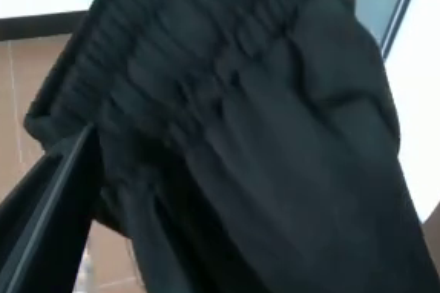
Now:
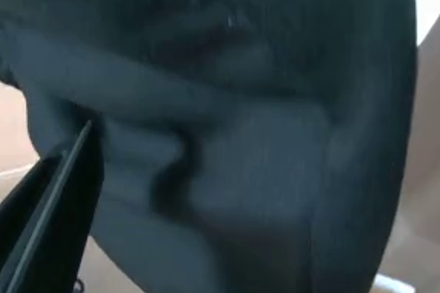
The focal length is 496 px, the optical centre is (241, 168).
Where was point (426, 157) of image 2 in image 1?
out of view
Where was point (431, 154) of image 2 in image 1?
out of view
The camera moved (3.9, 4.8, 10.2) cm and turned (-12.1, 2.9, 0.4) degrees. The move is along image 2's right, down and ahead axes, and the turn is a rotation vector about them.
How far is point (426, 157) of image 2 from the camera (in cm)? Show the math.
In image 1: out of view, so can't triangulate
Depth: about 87.9 cm
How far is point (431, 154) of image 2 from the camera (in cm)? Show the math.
In image 1: out of view, so can't triangulate
Depth: about 86.4 cm
